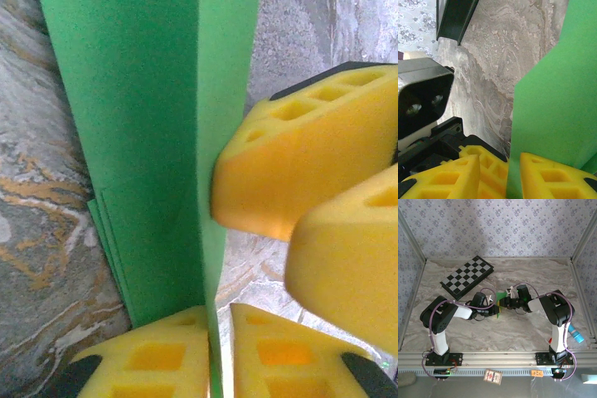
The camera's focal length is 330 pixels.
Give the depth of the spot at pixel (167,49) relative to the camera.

6.9 cm

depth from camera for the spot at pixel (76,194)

7.1 cm

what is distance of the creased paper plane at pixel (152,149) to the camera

7.4 cm

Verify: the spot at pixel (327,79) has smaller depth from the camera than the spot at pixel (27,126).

Nope

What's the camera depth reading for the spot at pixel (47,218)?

6.7 cm

